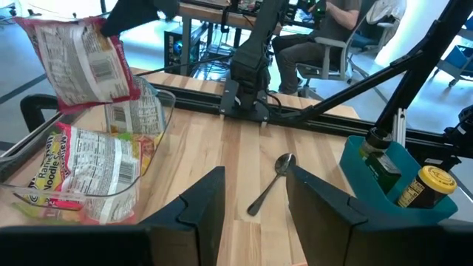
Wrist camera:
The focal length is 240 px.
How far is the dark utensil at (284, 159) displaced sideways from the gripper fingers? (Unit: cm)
For the dark utensil at (284, 159): 8.5 centimeters right.
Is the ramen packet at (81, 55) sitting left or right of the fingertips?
Easy: left.
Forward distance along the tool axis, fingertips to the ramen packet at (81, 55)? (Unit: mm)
Looks like 218 millimeters.
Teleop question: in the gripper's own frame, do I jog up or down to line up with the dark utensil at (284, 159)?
Move down.
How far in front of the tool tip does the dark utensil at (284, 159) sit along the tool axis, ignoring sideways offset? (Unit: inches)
The dark utensil at (284, 159): 13.7 inches.
